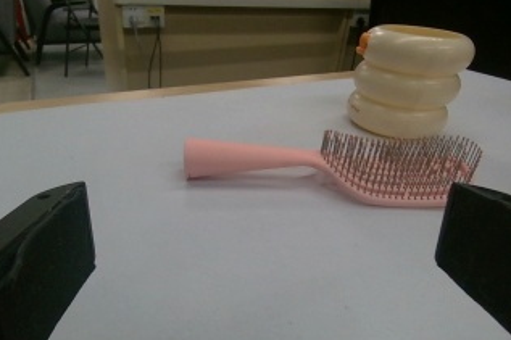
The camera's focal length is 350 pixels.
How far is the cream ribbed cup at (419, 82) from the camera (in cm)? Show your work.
Real size ≈ 9.9 cm
Opposite edges: (356, 73), (459, 89)
Size in pixels = √((459 − 356)² + (89 − 73)²) = 104 px
Distance from the camera = focal length × real size ÷ size in pixels = 350 × 9.9 ÷ 104 = 33.3 cm
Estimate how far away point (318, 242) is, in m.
0.222
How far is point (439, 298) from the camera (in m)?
0.187
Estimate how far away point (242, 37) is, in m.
1.632
